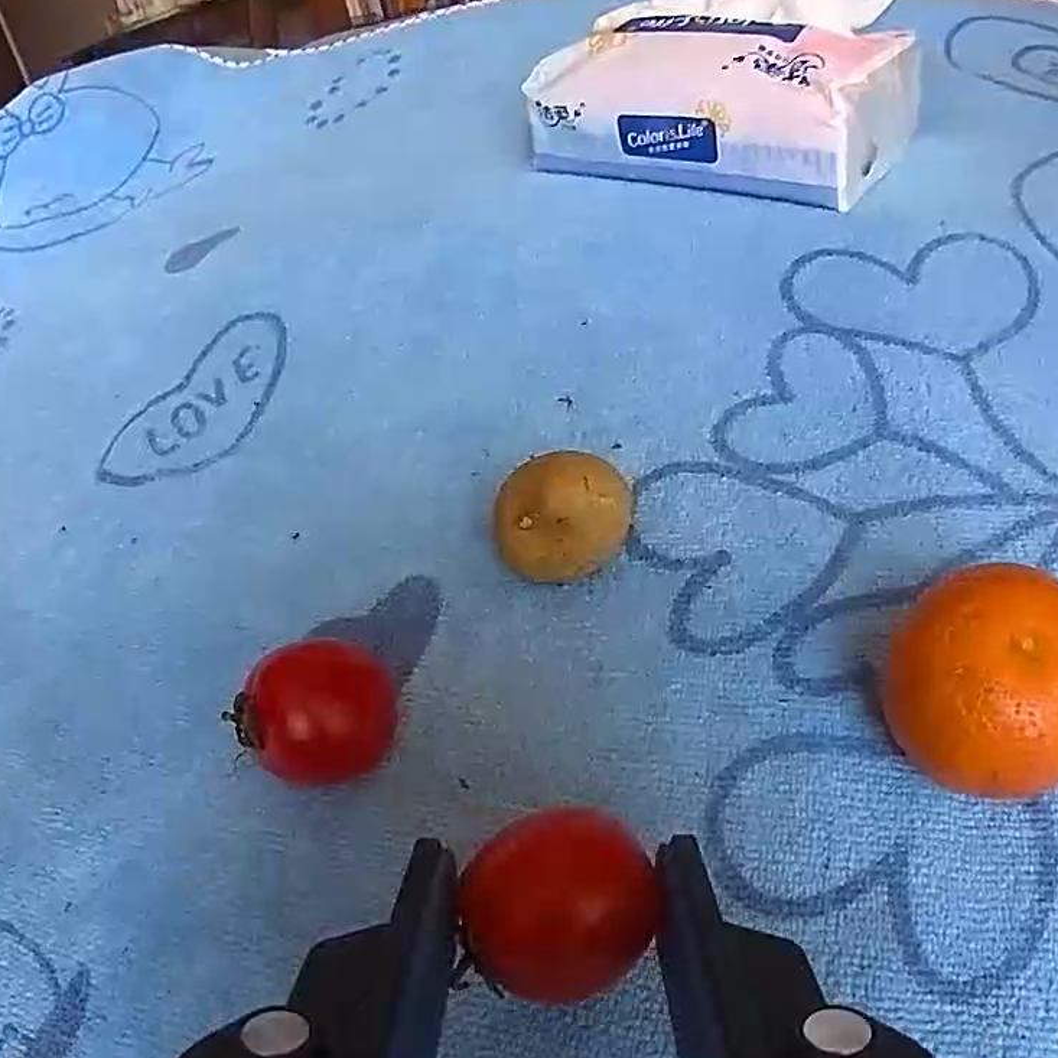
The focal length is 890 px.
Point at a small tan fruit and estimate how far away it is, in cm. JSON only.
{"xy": [559, 516], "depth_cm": 17.3}
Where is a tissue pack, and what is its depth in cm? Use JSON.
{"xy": [679, 93], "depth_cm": 25.2}
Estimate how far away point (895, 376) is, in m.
0.202
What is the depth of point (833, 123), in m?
0.230
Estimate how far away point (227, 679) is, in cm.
19.0
